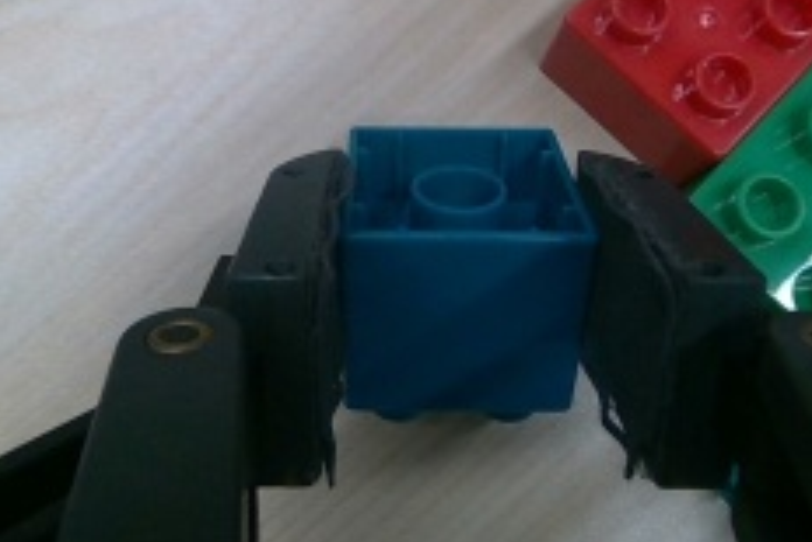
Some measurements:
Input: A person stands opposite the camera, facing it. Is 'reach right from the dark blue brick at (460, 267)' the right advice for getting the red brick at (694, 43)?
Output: no
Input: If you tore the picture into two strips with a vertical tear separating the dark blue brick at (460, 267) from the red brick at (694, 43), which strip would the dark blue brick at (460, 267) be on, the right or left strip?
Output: left
